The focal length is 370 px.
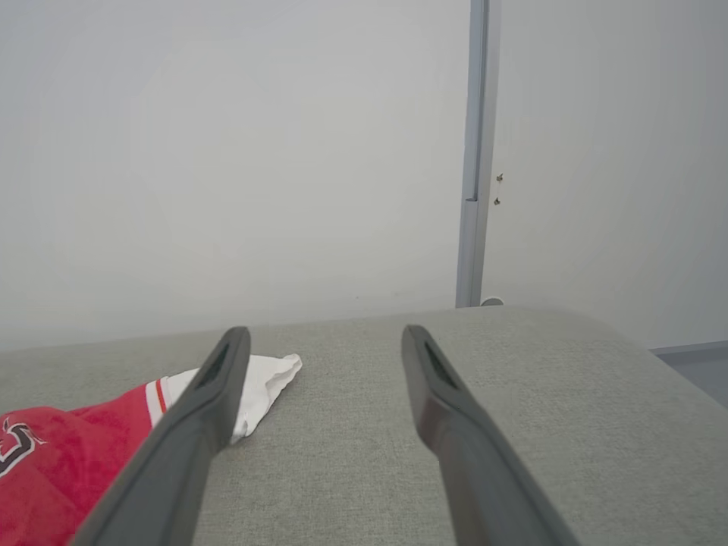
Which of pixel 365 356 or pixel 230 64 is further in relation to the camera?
pixel 230 64

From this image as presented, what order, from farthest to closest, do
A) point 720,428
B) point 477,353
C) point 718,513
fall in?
1. point 477,353
2. point 720,428
3. point 718,513

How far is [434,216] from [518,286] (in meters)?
0.261

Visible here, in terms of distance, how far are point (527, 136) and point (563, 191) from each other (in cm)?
12.4

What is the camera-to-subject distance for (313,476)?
253mm

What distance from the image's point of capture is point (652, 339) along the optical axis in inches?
33.64

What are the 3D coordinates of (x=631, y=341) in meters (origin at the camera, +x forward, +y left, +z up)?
(0.423, -0.278, -0.072)

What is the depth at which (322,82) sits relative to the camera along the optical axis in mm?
505

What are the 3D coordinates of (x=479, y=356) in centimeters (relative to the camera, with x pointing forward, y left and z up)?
(38.4, -11.2, -8.2)

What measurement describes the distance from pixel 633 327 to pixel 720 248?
21.8 centimetres

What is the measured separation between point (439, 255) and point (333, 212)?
0.189 metres

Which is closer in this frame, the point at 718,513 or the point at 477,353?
the point at 718,513

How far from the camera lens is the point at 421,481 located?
0.253m

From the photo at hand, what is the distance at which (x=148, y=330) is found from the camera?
0.593m

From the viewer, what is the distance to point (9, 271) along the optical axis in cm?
51.7

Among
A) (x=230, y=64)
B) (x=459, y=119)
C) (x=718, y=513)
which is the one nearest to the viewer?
(x=718, y=513)

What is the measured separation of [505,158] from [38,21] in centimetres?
69.8

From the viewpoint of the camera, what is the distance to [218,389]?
0.277ft

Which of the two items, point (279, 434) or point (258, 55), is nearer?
point (279, 434)

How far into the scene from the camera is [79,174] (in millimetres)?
486

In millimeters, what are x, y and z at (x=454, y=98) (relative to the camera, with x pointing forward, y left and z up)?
(542, -125, 243)

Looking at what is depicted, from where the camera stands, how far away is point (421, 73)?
20.58 inches

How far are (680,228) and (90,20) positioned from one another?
1.020 metres
